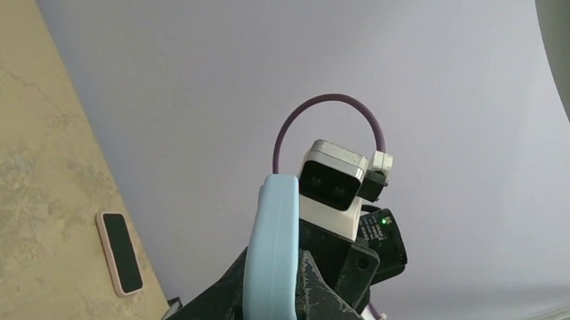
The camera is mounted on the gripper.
the phone len:
149 millimetres
the blue case vs the phone nearer:
The blue case
